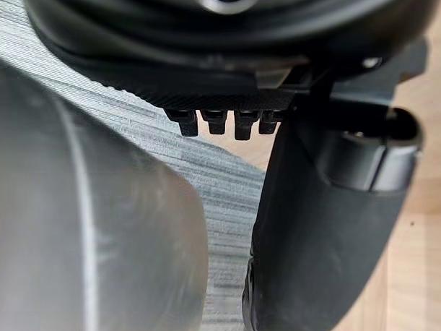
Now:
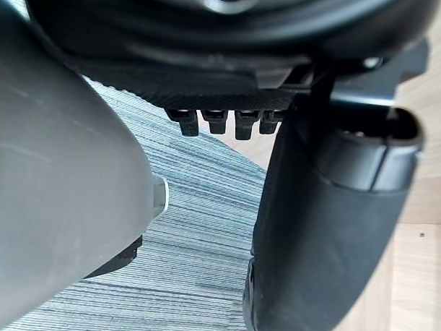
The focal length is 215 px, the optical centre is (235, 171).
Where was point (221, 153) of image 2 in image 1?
[228, 161]
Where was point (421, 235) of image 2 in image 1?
[412, 224]
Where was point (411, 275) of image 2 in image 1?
[403, 261]
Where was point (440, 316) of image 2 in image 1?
[431, 296]
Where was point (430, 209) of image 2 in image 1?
[419, 204]
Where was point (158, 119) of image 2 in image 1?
[169, 134]
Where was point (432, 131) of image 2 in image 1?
hidden
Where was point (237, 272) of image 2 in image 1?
hidden
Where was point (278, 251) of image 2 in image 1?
on the gripper
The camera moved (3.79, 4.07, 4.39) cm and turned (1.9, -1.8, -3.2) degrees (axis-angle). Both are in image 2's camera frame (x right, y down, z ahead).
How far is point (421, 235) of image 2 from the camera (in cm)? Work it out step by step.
Match in image 1: (412, 224)
Lens distortion: small
Without the rotation = (412, 224) rotated by (-1.9, 1.8, 3.2) degrees = (422, 244)
Parallax in y = 244 − 235 = 9 px, too small to triangulate
Depth by eye ≈ 60.4 cm
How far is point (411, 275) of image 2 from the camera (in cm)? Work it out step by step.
Match in image 1: (403, 261)
Lens distortion: small
Without the rotation = (403, 261) rotated by (-1.9, 1.8, 3.2) degrees = (411, 282)
Parallax in y = 282 − 275 = 7 px, too small to triangulate
Depth by eye ≈ 59.1 cm
